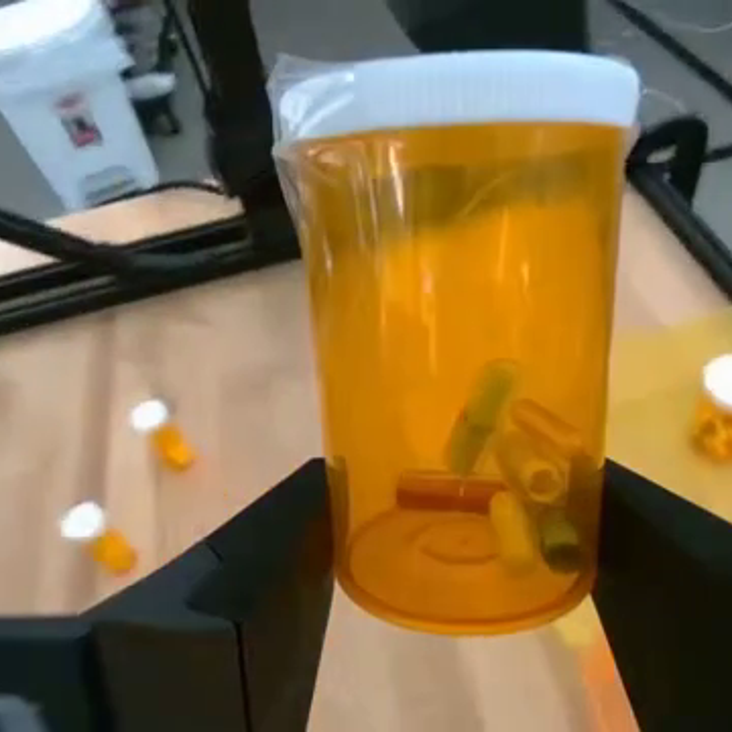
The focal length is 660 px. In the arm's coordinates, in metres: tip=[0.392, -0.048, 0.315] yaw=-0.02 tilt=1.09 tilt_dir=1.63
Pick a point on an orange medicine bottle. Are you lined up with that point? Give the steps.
Orange medicine bottle: at (460, 348)
Going straight down, the gripper lands at: (452, 481)
Gap right in the image ≈ 0.003 m
Gap up in the image ≈ -0.005 m (measured parallel to the ground, though from here the point appears above the landing spot)
Image right, in the arm's axes = (cos(yaw), sin(yaw)) = (cos(-0.02), sin(-0.02)) = (1.000, -0.020)
Image up, in the arm's axes = (-sin(yaw), cos(yaw)) = (0.020, 1.000)
Move = gap right × image right + gap up × image up = 0.003 × (1.000, -0.020) + (-0.005) × (0.020, 1.000) = (0.003, -0.005) m
Target = tip + move = (0.392, -0.048) + (0.003, -0.005) = (0.395, -0.053) m
Length of the move = √(0.003² + (-0.005)²) = 0.006 m
Lined up (within 0.02 m)? 0.006 < 0.02, so yes
